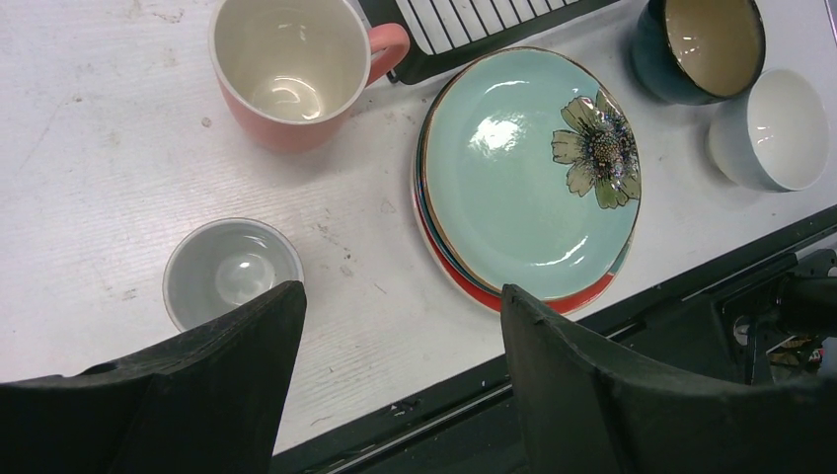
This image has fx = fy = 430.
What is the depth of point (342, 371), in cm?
32.0
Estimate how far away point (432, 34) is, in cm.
35.8
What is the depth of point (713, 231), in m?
0.449
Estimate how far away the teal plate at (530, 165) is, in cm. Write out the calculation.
True span ≈ 19.9 cm
Edge pixels: (506, 51), (555, 298)
Span in the image = sqrt((555 - 506)^2 + (298 - 51)^2) = 252 px
Distance = focal length * true span / span in the image = 430 * 19.9 / 252 = 34.0 cm
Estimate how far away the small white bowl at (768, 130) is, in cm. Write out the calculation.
True span ≈ 11.6 cm
Edge pixels: (768, 71), (768, 191)
Span in the image = 191 - 71 = 120 px
Distance = focal length * true span / span in the image = 430 * 11.6 / 120 = 41.6 cm
